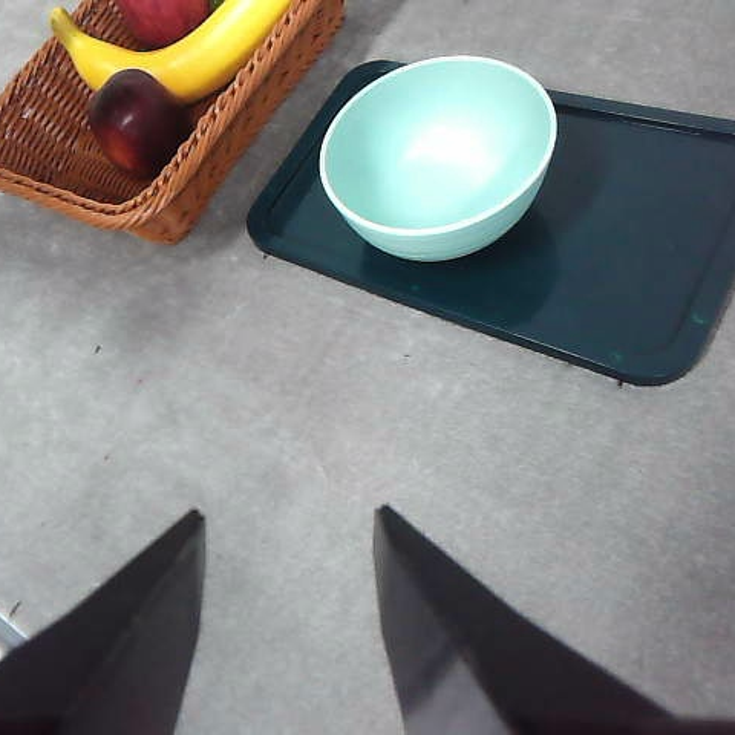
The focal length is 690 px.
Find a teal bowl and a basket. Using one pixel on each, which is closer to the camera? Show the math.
Teal bowl: pixel (435, 156), depth: about 40.9 cm
Basket: pixel (31, 146), depth: about 51.8 cm
Comparison: 40.9 < 51.8
Closer to the camera: teal bowl
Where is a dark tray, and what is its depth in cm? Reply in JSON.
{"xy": [616, 271], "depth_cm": 35.4}
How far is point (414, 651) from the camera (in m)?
0.095
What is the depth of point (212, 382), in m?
0.402
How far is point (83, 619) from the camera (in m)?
0.085
